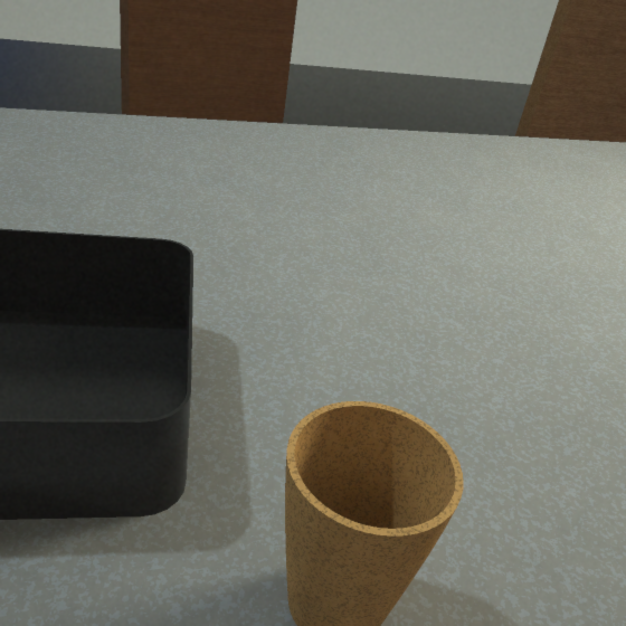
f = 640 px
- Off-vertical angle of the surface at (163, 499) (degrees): 0
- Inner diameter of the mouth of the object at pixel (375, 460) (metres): 0.056
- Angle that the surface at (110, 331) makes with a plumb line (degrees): 90
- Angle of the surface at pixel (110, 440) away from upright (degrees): 0
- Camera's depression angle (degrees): 33
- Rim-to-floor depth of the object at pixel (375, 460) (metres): 0.081
